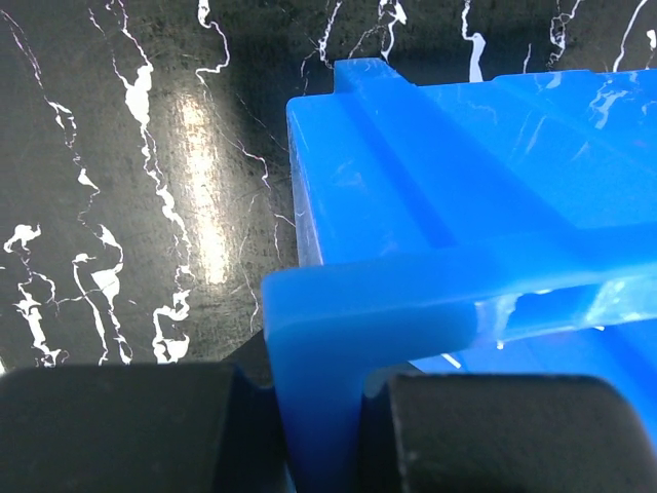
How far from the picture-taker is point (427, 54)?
0.695 ft

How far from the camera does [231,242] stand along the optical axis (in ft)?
0.782

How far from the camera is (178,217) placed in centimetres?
22.6

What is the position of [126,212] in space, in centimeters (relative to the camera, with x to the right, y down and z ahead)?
(-11.2, -2.1, 21.9)

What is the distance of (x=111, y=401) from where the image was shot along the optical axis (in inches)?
1.41

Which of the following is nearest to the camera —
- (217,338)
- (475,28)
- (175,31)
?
(175,31)

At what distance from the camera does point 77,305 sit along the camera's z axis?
0.779ft

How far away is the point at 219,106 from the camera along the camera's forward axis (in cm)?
20.5

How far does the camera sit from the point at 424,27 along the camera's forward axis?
0.206 m

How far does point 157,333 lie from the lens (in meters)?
0.256

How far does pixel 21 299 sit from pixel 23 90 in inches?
4.63

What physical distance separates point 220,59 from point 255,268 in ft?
0.389

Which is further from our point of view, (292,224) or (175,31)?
(292,224)

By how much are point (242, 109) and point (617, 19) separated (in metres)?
0.215

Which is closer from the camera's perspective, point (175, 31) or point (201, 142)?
point (175, 31)

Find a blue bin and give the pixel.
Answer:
(462, 205)

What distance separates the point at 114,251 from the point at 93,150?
5.7cm

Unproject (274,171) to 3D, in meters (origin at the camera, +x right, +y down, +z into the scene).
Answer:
(-0.031, -0.044, 0.225)
